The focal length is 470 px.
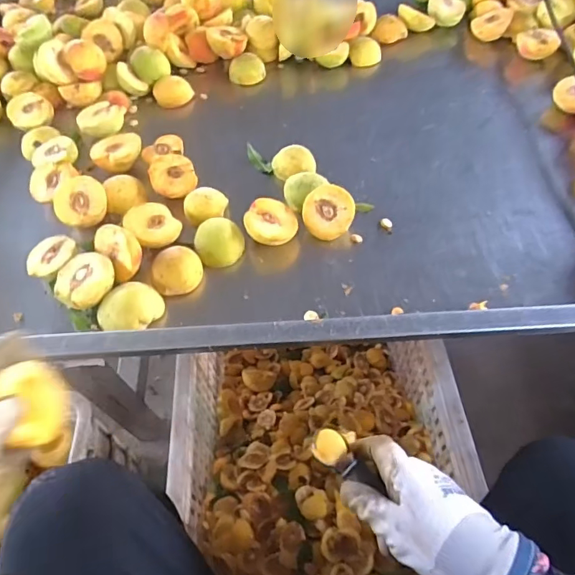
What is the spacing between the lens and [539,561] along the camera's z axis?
31.3 centimetres

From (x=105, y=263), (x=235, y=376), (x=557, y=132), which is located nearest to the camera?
(x=105, y=263)

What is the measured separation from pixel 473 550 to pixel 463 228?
359 mm

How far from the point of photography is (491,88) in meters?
0.718

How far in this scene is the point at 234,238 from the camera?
543 mm

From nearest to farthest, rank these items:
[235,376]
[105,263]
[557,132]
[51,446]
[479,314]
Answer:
1. [479,314]
2. [105,263]
3. [51,446]
4. [557,132]
5. [235,376]

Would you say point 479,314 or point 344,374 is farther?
point 344,374

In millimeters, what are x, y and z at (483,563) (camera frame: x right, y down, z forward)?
(132, 186, 314)

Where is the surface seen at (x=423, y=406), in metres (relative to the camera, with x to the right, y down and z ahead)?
(0.197, 0.172, 0.675)

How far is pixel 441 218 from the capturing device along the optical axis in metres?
0.572

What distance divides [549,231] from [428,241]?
14.2cm

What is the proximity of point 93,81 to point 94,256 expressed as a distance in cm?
35.0

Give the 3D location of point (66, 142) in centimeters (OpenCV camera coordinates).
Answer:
(-30.6, -20.0, 64.6)

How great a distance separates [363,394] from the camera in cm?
75.7

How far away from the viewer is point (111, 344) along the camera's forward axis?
44.3 cm

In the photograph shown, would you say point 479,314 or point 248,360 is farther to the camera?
point 248,360

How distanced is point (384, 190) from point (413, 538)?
407mm

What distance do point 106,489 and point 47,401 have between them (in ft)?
0.316

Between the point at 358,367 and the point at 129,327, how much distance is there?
0.461 m

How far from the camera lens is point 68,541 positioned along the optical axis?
1.197 feet

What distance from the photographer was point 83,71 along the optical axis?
708 mm

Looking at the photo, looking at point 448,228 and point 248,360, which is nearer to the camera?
point 448,228

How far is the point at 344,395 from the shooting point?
2.447 feet
